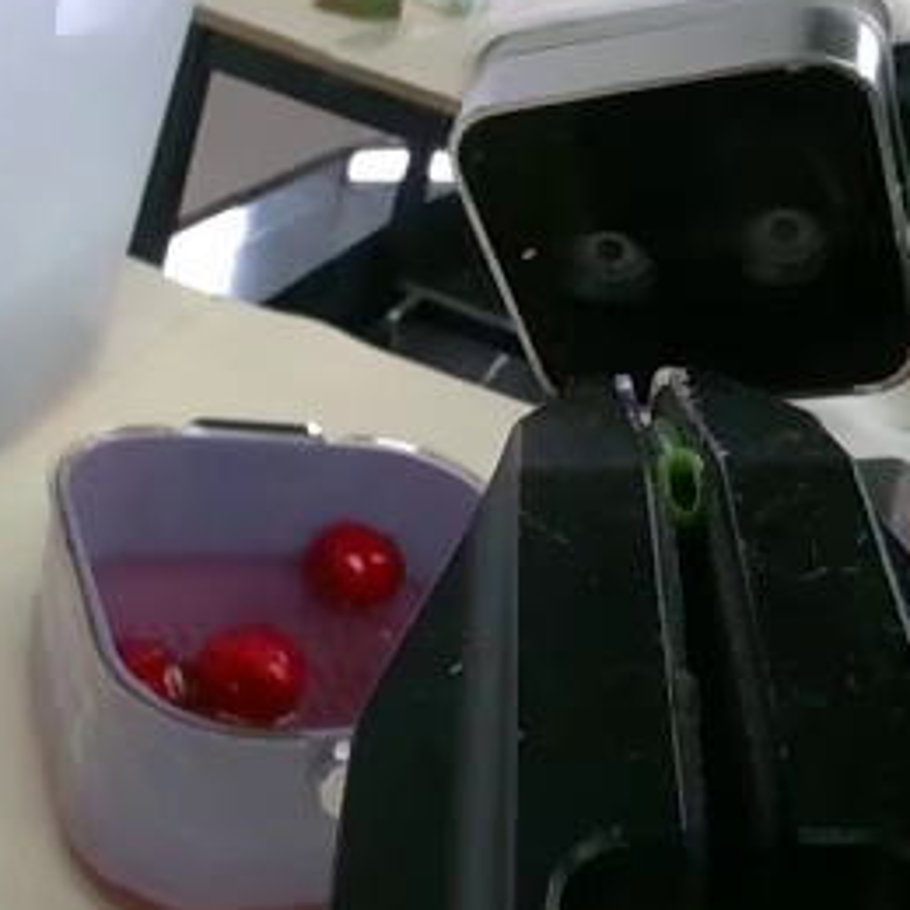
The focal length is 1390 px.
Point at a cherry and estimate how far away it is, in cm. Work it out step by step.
Location: (358, 568)
Edges: (306, 567), (404, 567)
Apparent size = 404 - 306 = 98 px
True size ≈ 3.2 cm
Depth = focal length * true size / apparent size = 1390 * 3.2 / 98 = 45.4 cm
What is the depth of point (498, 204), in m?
0.138
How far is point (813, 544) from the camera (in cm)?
7.0
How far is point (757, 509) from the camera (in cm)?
7.3
